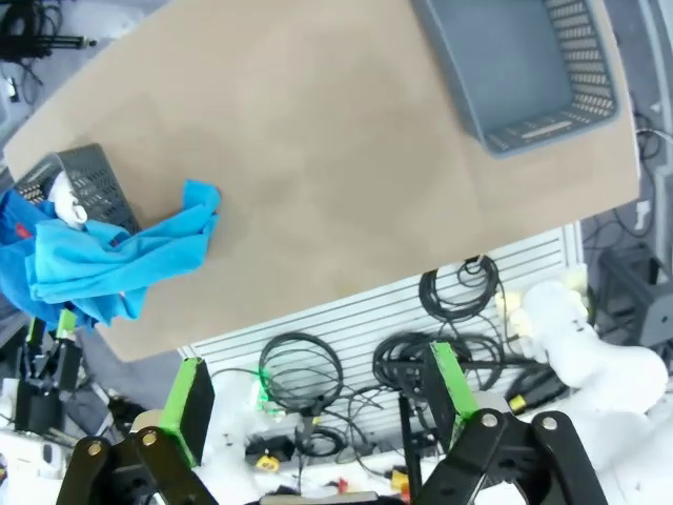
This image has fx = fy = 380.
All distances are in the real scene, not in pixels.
What's the length of the vector from the spot at pixel <225, 456> to the spot at pixel <334, 387>? Reply in plain English.
Answer:
The 3D distance between the spot at pixel <225, 456> and the spot at pixel <334, 387> comes to 34.9 cm.
What's the length of the vector from the spot at pixel <353, 264> to the spot at pixel <602, 315>? Reply in plain English.
Answer:
The 3D distance between the spot at pixel <353, 264> and the spot at pixel <602, 315> comes to 165.9 cm.
What's the length of the vector from the spot at pixel <447, 35> to the spot at pixel <431, 22>? Reply in plain English.
Answer:
The 3D distance between the spot at pixel <447, 35> and the spot at pixel <431, 22> comes to 10.0 cm.
does the spot at pixel <569, 85> sit further than 28 cm away from the lens
Write 1 for yes and 0 for no.
Answer:
1
Is the distance from the camera to the spot at pixel <353, 264> greater than the distance to the spot at pixel <334, 387>? Write 1 for yes and 0 for no.
Answer:
0
